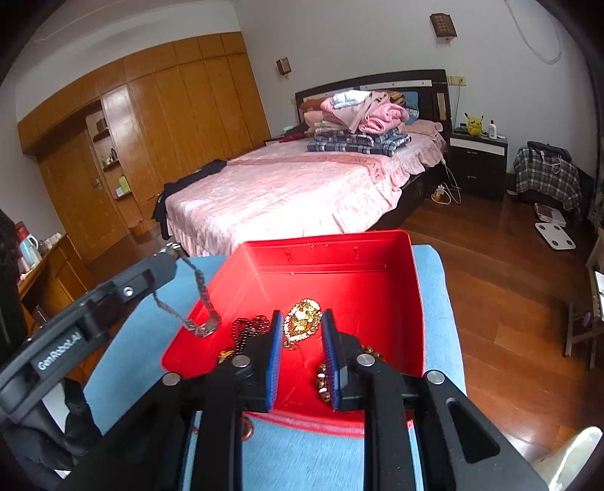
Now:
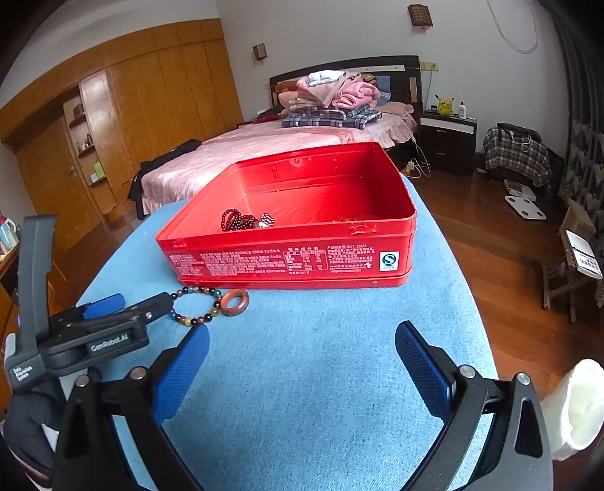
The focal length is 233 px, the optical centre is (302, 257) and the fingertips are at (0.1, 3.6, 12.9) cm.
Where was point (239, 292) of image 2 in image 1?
[245, 420]
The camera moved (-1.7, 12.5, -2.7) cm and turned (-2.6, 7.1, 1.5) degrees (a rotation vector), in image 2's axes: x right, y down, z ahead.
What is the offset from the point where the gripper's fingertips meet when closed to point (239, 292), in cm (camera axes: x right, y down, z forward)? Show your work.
Same point in image 1: (245, 420)
Lens distortion: too large to triangulate
Depth by eye ≈ 21.0 cm
Right of the camera = (x − centre x) × depth / focal length = (239 − 302) × 21.0 / 233 = -5.7 cm
Down from the camera = (y − centre y) × depth / focal length = (292 − 257) × 21.0 / 233 = 3.2 cm
Offset = (right, down, depth) − fingertips = (-5.7, 3.2, 21.0) − (0.1, 3.6, 12.9) = (-5.8, -0.4, 8.1) cm
Between the fingers? no
